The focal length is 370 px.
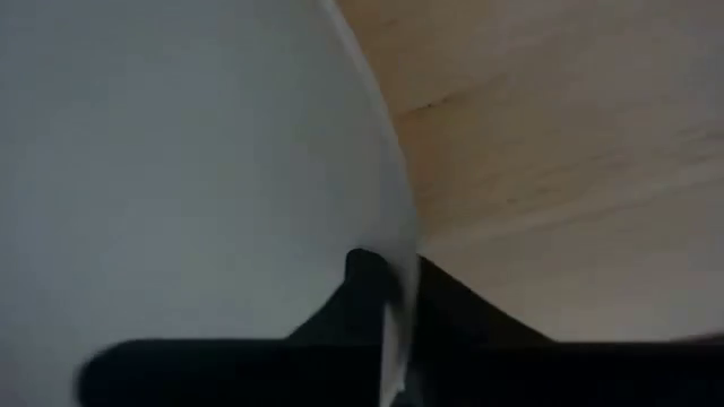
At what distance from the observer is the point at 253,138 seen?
4.21 inches

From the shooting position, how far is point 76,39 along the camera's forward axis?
102 millimetres

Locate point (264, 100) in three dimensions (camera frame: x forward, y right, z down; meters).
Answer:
(0.101, -0.028, -0.030)

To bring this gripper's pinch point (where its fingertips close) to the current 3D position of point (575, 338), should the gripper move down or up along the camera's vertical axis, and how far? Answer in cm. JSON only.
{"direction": "down", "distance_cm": 2.7}

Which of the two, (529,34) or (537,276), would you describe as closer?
(529,34)

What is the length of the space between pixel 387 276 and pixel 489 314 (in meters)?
0.033

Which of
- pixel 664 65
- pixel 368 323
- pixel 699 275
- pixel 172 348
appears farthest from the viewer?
pixel 699 275

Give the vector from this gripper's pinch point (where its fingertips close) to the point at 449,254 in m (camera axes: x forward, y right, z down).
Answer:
(0.011, 0.018, -0.003)

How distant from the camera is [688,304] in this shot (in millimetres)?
113

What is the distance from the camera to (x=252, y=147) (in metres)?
0.108

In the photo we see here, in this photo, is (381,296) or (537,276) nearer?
(381,296)

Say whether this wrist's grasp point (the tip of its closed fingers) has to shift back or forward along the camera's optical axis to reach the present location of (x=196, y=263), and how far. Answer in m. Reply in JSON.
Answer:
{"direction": "forward", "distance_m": 0.022}

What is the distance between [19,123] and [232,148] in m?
0.074

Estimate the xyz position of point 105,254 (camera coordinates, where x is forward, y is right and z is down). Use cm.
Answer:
(13.7, -9.8, 1.8)

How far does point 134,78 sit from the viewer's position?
10.5 cm

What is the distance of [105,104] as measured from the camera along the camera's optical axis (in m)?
0.110

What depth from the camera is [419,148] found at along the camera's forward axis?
105mm

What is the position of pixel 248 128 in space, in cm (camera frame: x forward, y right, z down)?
(10.6, -3.4, -2.3)

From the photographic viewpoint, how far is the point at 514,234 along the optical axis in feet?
0.370

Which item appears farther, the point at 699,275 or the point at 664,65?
the point at 699,275

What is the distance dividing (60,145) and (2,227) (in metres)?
0.051

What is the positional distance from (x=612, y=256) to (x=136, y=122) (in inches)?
5.94

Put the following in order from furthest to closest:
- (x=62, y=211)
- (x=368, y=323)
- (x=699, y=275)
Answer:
1. (x=62, y=211)
2. (x=699, y=275)
3. (x=368, y=323)

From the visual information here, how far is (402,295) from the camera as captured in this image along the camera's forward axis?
9.7 centimetres

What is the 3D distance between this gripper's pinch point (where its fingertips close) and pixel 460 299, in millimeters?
37

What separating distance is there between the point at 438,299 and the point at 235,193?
74 millimetres
